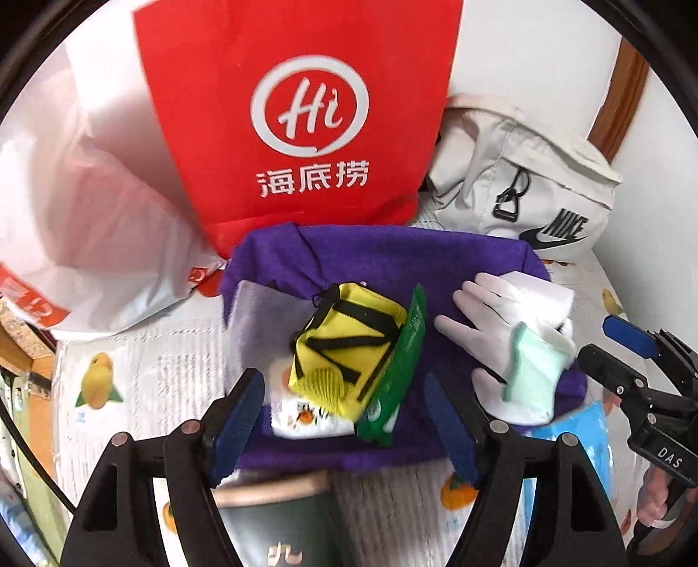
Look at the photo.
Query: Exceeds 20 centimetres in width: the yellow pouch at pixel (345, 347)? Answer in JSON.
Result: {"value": false}
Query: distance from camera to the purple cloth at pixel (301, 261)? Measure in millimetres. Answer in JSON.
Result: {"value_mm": 248}
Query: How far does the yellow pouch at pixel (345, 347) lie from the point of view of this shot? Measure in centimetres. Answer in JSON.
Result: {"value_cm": 19.7}
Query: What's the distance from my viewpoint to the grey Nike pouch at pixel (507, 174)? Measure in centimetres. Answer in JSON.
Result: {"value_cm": 21.7}
